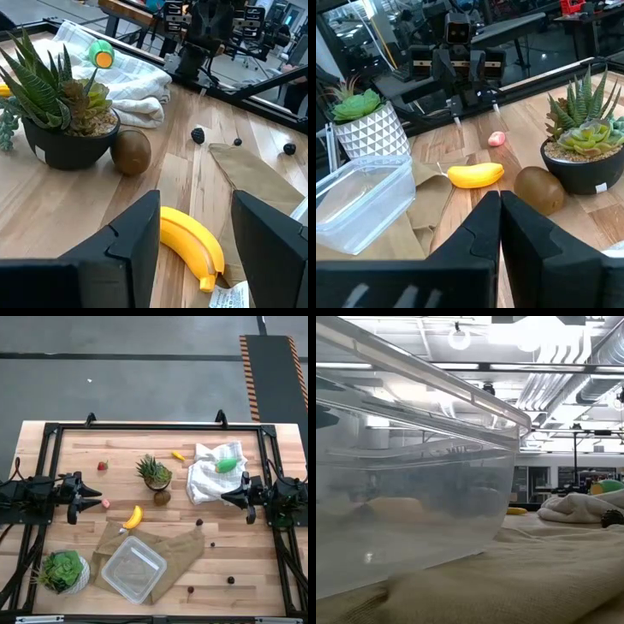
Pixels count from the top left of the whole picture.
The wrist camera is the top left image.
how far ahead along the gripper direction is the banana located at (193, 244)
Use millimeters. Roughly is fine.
113

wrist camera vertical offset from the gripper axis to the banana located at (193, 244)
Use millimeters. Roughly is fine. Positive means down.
+106

